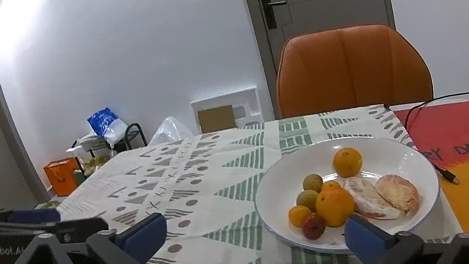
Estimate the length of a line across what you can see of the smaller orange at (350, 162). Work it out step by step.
Actual size ≈ 3.9 cm
Endpoints: (332, 162), (362, 162)
Size in pixels = 362 - 332 = 30 px
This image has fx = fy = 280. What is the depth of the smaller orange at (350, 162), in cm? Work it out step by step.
Depth = focal length × actual size / size in pixels = 280 × 3.9 / 30 = 36.4 cm
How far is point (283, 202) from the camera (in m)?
0.329
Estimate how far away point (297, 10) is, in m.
1.570
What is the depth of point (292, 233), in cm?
27.4
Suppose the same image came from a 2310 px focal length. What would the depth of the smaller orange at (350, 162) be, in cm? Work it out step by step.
Depth = focal length × actual size / size in pixels = 2310 × 3.9 / 30 = 300.3 cm
